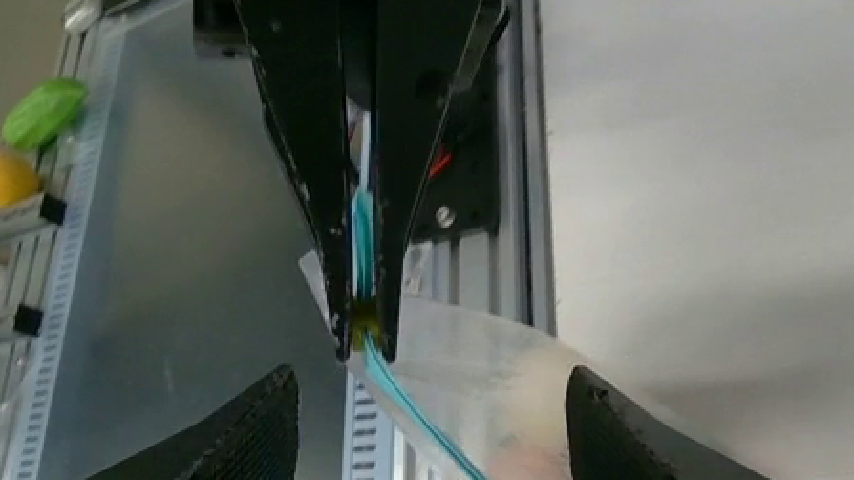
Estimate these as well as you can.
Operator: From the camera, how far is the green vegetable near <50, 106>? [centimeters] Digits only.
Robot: 73.9
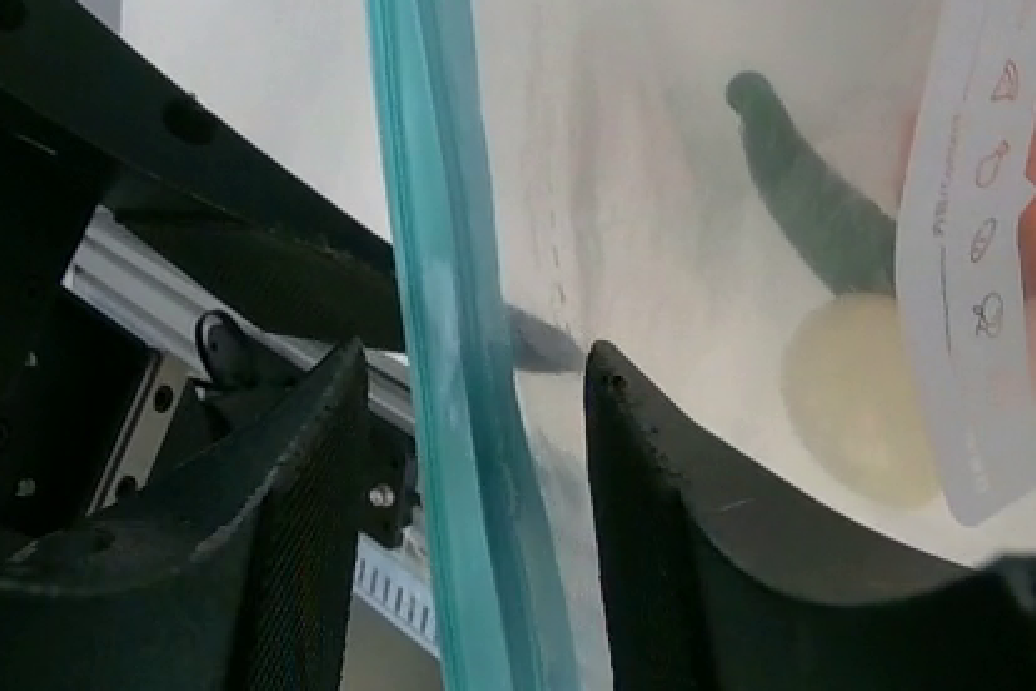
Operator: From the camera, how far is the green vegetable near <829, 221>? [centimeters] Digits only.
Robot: 34.2
